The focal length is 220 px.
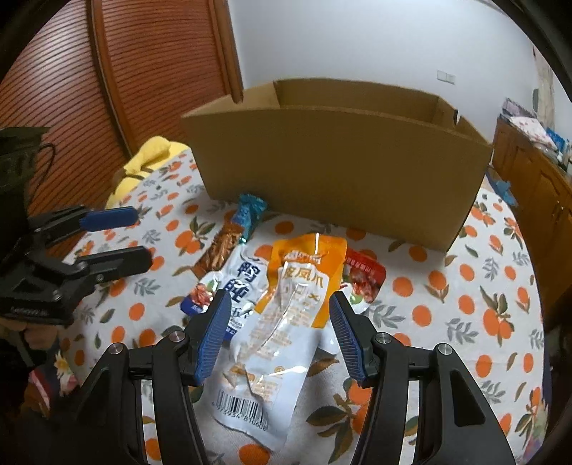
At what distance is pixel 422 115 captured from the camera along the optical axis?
26.5 cm

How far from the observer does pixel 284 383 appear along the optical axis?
0.109m

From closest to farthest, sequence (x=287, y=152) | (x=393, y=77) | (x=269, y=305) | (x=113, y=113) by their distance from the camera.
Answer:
(x=269, y=305)
(x=287, y=152)
(x=113, y=113)
(x=393, y=77)

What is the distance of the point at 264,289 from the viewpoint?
0.567 ft

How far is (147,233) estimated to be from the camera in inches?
10.22

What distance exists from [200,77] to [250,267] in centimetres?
113.5

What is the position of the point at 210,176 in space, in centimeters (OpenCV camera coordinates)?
(-8.7, -7.6, 25.8)

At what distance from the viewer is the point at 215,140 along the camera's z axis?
0.687 ft

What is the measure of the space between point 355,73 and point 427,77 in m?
0.642

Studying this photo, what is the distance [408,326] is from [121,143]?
3.244 ft

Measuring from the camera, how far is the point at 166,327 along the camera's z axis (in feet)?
0.543

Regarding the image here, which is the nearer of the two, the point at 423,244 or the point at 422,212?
the point at 422,212

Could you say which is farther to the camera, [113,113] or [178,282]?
[113,113]

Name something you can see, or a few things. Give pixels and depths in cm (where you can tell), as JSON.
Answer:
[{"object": "open cardboard box", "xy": [339, 172], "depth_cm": 17.8}, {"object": "red packet", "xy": [364, 279], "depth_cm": 15.6}, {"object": "slatted wooden door", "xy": [143, 71], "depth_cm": 56.5}, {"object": "white-and-blue packet", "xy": [243, 282], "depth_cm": 17.1}, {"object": "orange-and-clear packet", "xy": [300, 311]}, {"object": "yellow plush toy", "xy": [143, 161], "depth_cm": 57.5}]

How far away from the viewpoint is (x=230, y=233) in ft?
0.697

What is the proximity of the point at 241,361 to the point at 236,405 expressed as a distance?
32mm

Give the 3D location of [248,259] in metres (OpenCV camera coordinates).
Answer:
(-0.027, 0.019, 0.191)

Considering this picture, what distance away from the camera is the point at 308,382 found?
0.415 ft
